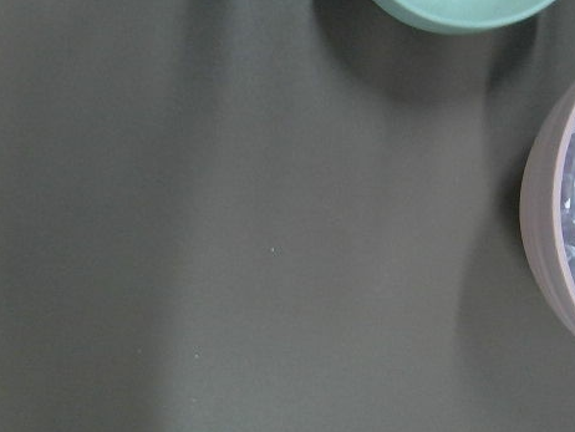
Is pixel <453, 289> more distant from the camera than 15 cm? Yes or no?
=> Yes.
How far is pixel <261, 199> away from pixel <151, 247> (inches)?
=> 2.7 in.
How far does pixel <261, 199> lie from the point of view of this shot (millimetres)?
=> 332 mm.
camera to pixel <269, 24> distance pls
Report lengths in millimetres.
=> 337 mm.
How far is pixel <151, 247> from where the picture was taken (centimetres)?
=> 32.5 cm.
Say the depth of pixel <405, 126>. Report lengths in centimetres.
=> 34.2 cm.
